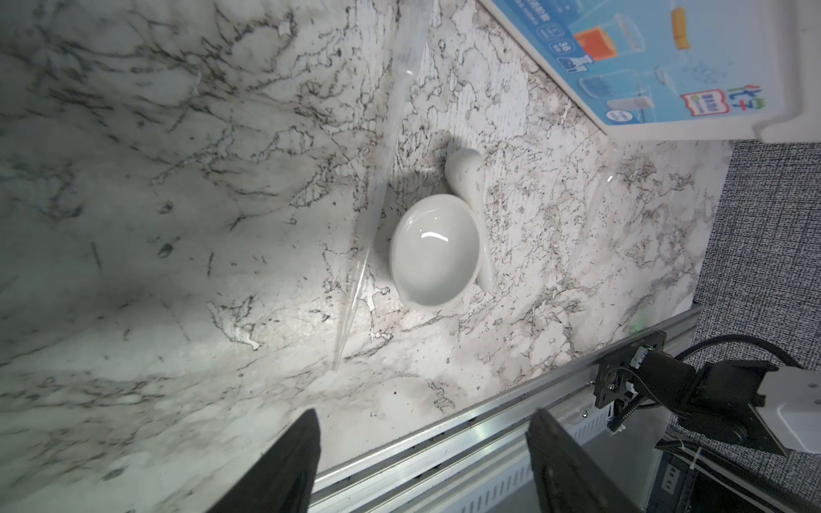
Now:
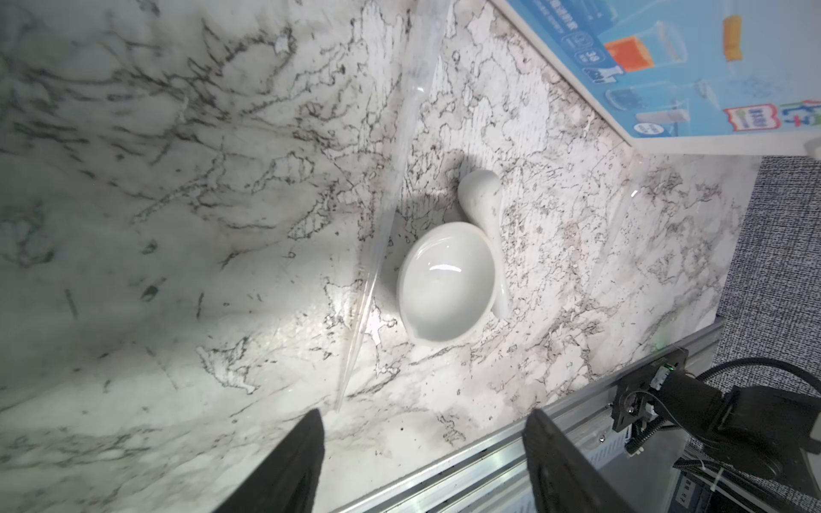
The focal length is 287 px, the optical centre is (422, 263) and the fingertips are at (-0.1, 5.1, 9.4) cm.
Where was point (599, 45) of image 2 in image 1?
[569, 36]
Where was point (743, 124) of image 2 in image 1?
[699, 109]
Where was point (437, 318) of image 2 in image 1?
[426, 286]
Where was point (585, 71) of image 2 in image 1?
[559, 60]
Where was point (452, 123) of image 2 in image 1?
[439, 106]
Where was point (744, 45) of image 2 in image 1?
[690, 35]
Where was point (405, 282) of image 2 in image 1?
[396, 252]
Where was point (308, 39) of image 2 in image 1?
[308, 23]
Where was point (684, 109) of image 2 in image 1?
[647, 95]
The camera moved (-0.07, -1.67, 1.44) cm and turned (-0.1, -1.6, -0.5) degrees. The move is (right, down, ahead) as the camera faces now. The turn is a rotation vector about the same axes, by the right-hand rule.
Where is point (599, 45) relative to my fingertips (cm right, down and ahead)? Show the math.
Same point in image 1: (569, 36)
Lens distortion: small
With the camera's turn undone = (569, 36) rotated by (0.1, 1.6, 0.5) degrees = (582, 33)
Shift in x = 582 − 599 = -17 px
Pixels from centre = 582 − 422 = 160 px
Depth = (focal length × move right − pixels from centre × move ahead) ÷ shift = (287 × (-0.07) − 160 × 1.44) ÷ (-17) = (-20.09 − 230.4) ÷ (-17) = -250.49 ÷ (-17) = 14.7 cm
Right of the camera ≈ 9.0 cm
Down from the camera ≈ -10.4 cm
From the fingertips = (right, down, depth) − fingertips = (9.0, -10.4, 14.7) − (-0.1, 5.1, 9.4) = (9.1, -15.5, 5.3) cm
Between the fingers? no
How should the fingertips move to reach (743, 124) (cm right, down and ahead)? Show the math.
Same point in image 1: (699, 109)
Lens distortion: small
With the camera's turn undone = (699, 109) rotated by (0.1, 1.6, 0.5) degrees = (717, 107)
Shift in x = 717 − 743 = -26 px
Pixels from centre = 717 − 422 = 295 px
Depth = (focal length × move right − pixels from centre × move ahead) ÷ shift = (287 × (-0.07) − 295 × 1.44) ÷ (-26) = (-20.09 − 424.8) ÷ (-26) = -444.89 ÷ (-26) = 17.1 cm
Right of the camera ≈ 19.1 cm
Down from the camera ≈ -7.8 cm
From the fingertips = (right, down, depth) − fingertips = (19.1, -7.8, 17.1) − (-0.1, 5.1, 9.4) = (19.2, -12.9, 7.7) cm
Between the fingers? no
